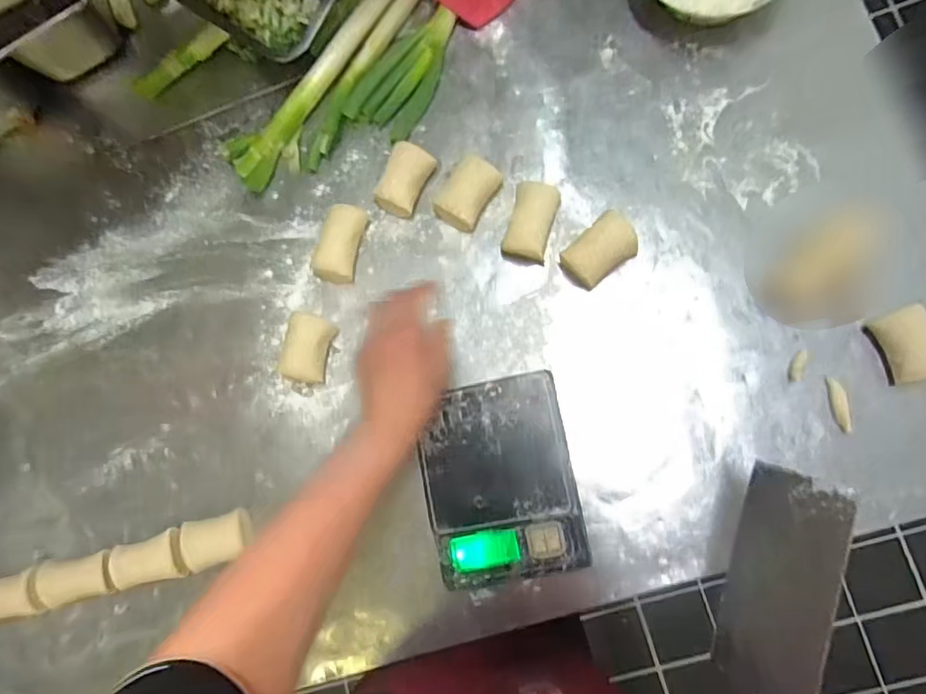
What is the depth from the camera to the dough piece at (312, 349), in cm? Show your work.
Edge pixels: (314, 314), (296, 383)
Actual span across the view ≈ 8.1 cm
Span in pixels = √((314 − 296)² + (383 − 314)²) = 71 px
Focal length ≈ 550 px
Distance from the camera = focal length × actual span ÷ span in pixels = 550 × 8.1 ÷ 71 = 62.7 cm
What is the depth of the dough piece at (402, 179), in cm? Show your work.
Edge pixels: (420, 147), (387, 212)
Actual span across the view ≈ 8.3 cm
Span in pixels = √((420 − 387)² + (212 − 147)²) = 73 px
Distance from the camera = focal length × actual span ÷ span in pixels = 550 × 8.3 ÷ 73 = 62.5 cm
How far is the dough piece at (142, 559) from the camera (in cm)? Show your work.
Edge pixels: (107, 569), (181, 553)
Actual span across the view ≈ 8.5 cm
Span in pixels = √((181 − 107)² + (569 − 553)²) = 76 px
Distance from the camera = focal length × actual span ÷ span in pixels = 550 × 8.5 ÷ 76 = 61.5 cm
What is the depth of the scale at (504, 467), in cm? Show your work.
Edge pixels: (479, 382), (521, 577)
Actual span across the view ≈ 20.8 cm
Span in pixels = √((521 − 479)² + (577 − 382)²) = 199 px
Distance from the camera = focal length × actual span ÷ span in pixels = 550 × 20.8 ÷ 199 = 57.5 cm
